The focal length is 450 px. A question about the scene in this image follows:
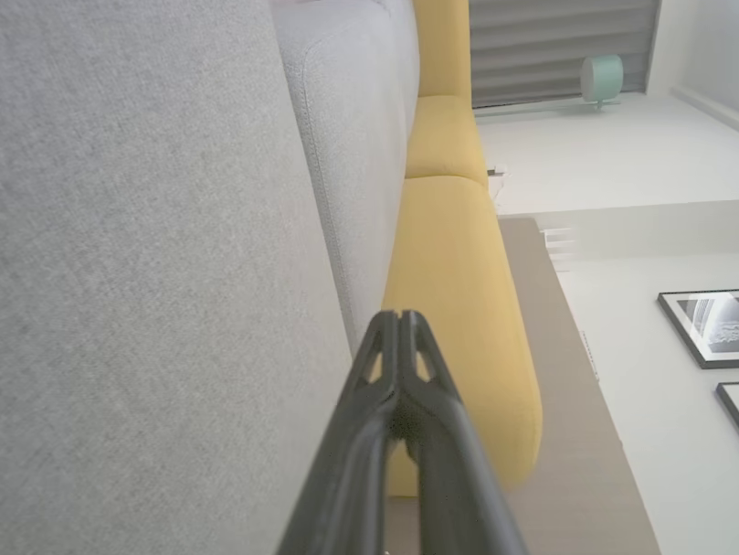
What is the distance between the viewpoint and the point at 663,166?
222.3 cm

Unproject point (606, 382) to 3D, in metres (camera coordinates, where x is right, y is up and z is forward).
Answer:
(0.825, -0.366, 1.497)

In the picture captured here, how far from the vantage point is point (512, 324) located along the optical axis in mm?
997

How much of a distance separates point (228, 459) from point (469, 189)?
146.8 cm

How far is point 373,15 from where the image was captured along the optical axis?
1.119 m

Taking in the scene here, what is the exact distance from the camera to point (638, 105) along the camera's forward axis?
124.87 inches

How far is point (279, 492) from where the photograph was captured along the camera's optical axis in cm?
30.1

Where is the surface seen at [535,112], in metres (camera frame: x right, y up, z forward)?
(1.258, 1.254, 3.313)

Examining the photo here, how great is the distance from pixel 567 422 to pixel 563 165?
5.793 ft

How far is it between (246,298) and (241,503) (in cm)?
11.9

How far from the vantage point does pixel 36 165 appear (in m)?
0.149

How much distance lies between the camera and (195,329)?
0.735ft

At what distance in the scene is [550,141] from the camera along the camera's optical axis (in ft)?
8.992

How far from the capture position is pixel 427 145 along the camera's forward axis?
194.4 cm

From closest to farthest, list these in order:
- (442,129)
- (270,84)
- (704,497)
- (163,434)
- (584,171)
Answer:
(163,434)
(270,84)
(704,497)
(442,129)
(584,171)

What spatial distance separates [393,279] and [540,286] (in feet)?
2.283

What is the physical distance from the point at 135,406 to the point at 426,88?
9.382ft

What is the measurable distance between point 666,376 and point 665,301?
0.408 metres

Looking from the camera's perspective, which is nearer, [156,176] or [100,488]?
[100,488]

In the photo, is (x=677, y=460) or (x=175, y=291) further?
(x=677, y=460)

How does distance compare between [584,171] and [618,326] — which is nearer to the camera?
[618,326]

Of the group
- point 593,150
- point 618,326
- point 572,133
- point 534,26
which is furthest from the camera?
point 534,26

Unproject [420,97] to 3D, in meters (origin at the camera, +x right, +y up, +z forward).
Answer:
(0.312, 1.092, 2.701)
